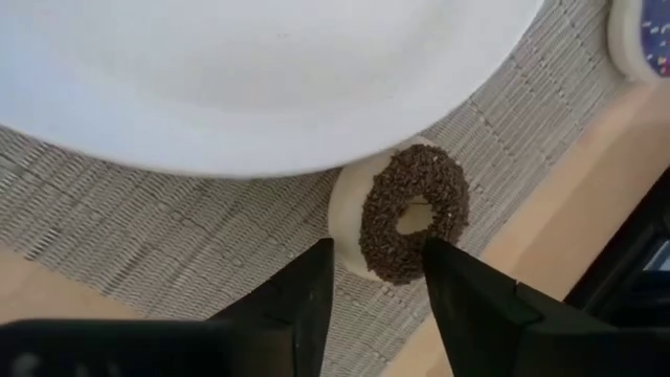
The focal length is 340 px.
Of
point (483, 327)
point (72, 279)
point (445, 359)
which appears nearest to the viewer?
point (483, 327)

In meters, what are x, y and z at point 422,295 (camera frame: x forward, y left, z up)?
(0.149, -0.037, -0.046)

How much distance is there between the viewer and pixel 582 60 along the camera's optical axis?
0.509 ft

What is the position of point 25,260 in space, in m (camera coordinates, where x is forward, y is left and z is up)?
(0.093, 0.087, -0.019)

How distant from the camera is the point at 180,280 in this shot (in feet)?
0.359

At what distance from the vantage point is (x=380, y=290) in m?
0.140

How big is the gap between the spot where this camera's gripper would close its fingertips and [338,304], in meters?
0.036

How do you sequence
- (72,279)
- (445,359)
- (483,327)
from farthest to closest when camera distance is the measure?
(445,359) > (72,279) > (483,327)

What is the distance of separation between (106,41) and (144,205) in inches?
1.78

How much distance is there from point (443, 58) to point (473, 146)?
0.153 feet

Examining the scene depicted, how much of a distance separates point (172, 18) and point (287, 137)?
0.043 metres

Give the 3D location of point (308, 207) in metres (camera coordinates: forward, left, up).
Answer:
(0.120, 0.010, -0.006)

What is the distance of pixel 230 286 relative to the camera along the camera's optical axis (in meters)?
0.116

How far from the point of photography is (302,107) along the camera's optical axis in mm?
98

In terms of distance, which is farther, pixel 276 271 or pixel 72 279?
pixel 72 279

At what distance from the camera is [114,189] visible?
3.82 inches

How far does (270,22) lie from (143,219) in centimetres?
7.0

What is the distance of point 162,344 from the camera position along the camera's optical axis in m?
0.035

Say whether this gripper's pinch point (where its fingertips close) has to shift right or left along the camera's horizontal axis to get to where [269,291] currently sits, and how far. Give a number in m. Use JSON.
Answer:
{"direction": "left", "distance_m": 0.024}

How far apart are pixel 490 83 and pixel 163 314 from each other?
0.490 ft

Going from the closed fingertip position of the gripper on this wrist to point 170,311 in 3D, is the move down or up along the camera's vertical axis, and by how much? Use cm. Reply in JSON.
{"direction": "down", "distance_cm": 2.0}

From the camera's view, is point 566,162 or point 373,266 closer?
point 373,266

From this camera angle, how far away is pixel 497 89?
0.141m

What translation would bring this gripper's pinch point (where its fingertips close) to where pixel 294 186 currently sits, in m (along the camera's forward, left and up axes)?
(0.007, 0.025, 0.021)

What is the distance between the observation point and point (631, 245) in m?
0.184

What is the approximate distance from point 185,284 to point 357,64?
0.090m

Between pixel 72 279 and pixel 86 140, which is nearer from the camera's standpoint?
pixel 86 140
